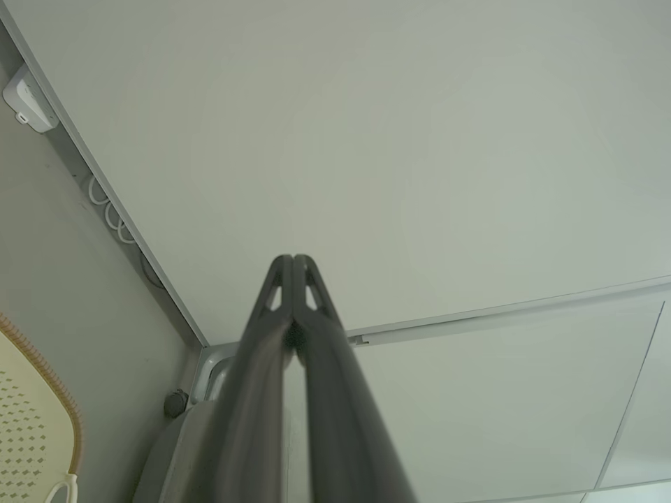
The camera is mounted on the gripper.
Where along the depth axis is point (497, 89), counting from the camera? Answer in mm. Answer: That's 583 mm.
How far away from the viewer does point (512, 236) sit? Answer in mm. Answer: Depth: 763 mm.
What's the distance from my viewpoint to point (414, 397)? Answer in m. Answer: It's roughly 1.102 m from the lens.
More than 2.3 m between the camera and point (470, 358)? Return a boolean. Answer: false
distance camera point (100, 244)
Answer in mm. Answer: About 686 mm.
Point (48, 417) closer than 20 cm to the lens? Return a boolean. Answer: false
